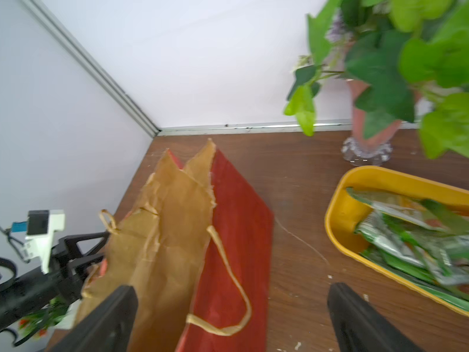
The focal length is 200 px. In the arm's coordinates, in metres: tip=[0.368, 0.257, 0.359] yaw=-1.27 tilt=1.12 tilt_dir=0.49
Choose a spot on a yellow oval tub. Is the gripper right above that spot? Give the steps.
Yellow oval tub: pixel (332, 213)
Spot straight below the gripper: (294, 319)
Error right in the picture ~ 0.103 m
Error up in the picture ~ 0.148 m
Picture right, in the arm's axes = (cos(yaw), sin(yaw)) = (cos(-1.27), sin(-1.27)) = (0.296, -0.955)
Picture up, in the arm's axes = (-sin(yaw), cos(yaw)) = (0.955, 0.296)
Move = error right * picture right + error up * picture up = 0.103 * (0.296, -0.955) + 0.148 * (0.955, 0.296) = (0.172, -0.055) m
Target = tip + move = (0.368, 0.257) + (0.172, -0.055) = (0.540, 0.202) m
Distance to move = sqrt(0.172**2 + (-0.055)**2) = 0.181 m
Lined up (within 0.02 m)? 0.181 >= 0.02, so no
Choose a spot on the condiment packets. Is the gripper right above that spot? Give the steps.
Condiment packets: pixel (423, 244)
Spot straight below the gripper: (294, 319)
Error right in the picture ~ 0.203 m
Error up in the picture ~ 0.080 m
Picture right, in the arm's axes = (cos(yaw), sin(yaw)) = (cos(-1.27), sin(-1.27)) = (0.296, -0.955)
Picture up, in the arm's axes = (-sin(yaw), cos(yaw)) = (0.955, 0.296)
Move = error right * picture right + error up * picture up = 0.203 * (0.296, -0.955) + 0.080 * (0.955, 0.296) = (0.136, -0.170) m
Target = tip + move = (0.368, 0.257) + (0.136, -0.170) = (0.504, 0.087) m
Distance to move = sqrt(0.136**2 + (-0.170)**2) = 0.218 m
Lined up (within 0.02 m)? 0.218 >= 0.02, so no
